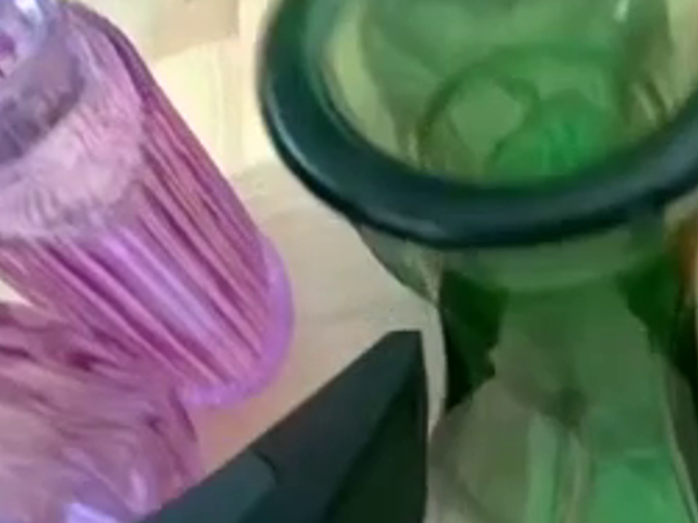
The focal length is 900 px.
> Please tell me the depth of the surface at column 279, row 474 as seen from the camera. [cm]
7.2
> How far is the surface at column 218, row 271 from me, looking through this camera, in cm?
17.3
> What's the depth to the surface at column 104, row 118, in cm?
14.9
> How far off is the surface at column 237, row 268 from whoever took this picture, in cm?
18.0
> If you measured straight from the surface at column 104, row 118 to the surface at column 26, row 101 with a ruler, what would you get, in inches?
0.5
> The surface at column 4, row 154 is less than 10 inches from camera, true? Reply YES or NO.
YES
